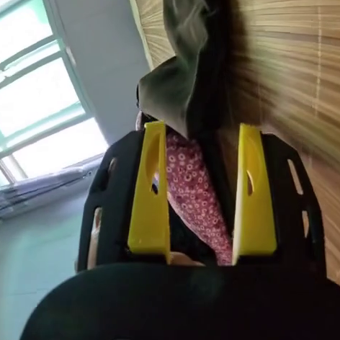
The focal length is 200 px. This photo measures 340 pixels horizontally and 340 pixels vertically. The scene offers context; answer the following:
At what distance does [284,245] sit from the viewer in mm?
63

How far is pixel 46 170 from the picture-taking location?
7.241 ft

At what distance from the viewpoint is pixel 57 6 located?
3.961 ft

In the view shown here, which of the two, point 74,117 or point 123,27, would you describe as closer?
point 123,27

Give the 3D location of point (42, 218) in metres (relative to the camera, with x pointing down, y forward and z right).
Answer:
(0.590, 2.055, -1.419)

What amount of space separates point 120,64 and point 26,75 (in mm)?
962

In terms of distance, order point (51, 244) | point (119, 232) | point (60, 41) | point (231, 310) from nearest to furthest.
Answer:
point (231, 310)
point (119, 232)
point (60, 41)
point (51, 244)

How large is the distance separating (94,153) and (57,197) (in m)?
0.687

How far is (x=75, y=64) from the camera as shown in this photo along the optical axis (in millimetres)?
1554

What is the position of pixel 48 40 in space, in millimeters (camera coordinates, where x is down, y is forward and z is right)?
(-1078, 1419, -1151)

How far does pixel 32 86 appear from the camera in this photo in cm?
165.2

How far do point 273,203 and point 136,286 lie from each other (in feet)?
0.190

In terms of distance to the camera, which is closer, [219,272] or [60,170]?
[219,272]

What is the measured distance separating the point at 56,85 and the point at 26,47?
47.3 centimetres

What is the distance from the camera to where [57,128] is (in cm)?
193.9

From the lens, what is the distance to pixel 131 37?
1.488 m

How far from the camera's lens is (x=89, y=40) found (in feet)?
4.739
